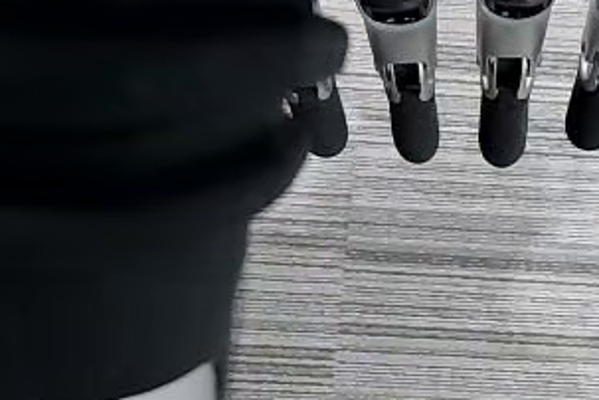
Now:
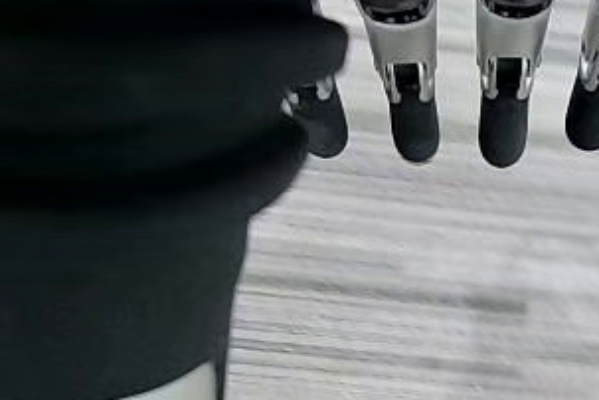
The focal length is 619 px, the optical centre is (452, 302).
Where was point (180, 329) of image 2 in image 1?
on the gripper
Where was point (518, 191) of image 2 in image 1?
out of view
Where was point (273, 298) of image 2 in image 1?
[410, 279]
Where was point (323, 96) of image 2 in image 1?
on the gripper
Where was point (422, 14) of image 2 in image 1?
on the gripper
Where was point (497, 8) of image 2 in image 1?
on the gripper
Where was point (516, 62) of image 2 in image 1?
on the gripper
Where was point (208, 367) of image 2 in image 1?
on the gripper
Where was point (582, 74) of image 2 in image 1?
on the gripper
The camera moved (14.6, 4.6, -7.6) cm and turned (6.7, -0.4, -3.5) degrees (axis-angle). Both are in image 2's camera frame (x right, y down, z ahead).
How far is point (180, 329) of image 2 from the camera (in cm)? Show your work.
Same point in image 1: it moves with the camera, so can't triangulate
Depth ≈ 6.0 cm
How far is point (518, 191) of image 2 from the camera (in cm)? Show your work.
Same point in image 1: out of view, so can't triangulate
Depth ≈ 66.6 cm
